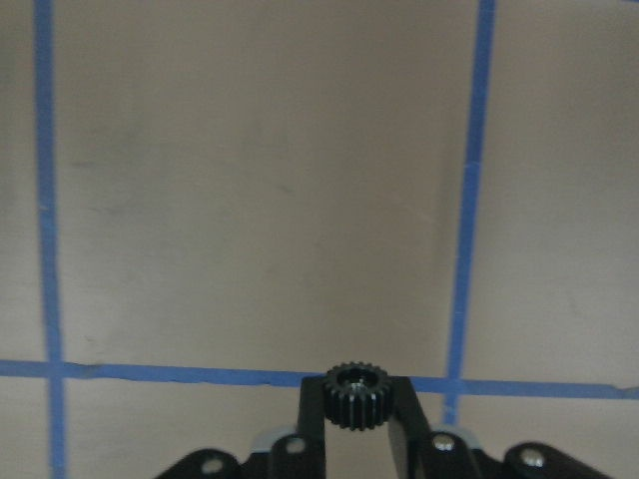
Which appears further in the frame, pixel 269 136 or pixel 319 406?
pixel 269 136

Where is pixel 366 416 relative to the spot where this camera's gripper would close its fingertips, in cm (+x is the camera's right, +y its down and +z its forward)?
(0.1, -0.6, -2.6)

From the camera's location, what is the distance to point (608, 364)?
29.4cm

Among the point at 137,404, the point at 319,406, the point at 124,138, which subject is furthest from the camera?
the point at 137,404

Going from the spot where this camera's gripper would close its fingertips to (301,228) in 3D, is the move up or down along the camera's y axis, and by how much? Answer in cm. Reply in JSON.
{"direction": "up", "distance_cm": 6.4}

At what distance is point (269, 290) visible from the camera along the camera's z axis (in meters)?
0.274

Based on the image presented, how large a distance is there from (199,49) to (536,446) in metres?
0.239

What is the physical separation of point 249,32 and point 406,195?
0.125 meters

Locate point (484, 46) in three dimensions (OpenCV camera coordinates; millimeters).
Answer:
(92, -109, 260)

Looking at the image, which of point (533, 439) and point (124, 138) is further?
point (533, 439)

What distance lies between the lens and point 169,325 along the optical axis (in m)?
0.273

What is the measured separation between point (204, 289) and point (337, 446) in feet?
0.576

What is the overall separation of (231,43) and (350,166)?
0.306 ft

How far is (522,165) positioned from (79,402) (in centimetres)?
29.8

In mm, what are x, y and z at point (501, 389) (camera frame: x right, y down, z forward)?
(113, 95, 292)

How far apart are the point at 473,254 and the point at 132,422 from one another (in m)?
0.229

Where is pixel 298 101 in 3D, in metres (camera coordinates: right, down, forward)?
(-0.013, -0.077, 0.259)

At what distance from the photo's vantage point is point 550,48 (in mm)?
263

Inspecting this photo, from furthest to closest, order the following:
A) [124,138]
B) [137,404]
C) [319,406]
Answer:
[137,404] → [124,138] → [319,406]

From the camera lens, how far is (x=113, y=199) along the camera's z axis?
260 mm

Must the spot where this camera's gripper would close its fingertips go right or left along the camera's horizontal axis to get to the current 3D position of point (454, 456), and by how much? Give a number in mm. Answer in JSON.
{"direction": "right", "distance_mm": 18}

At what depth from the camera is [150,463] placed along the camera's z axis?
0.285 meters

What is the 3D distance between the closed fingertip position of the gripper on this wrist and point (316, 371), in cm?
12.6

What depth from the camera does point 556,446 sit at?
0.985ft

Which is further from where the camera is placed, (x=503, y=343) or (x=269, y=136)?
(x=503, y=343)

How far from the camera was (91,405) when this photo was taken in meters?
0.277

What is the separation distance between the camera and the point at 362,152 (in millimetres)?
265
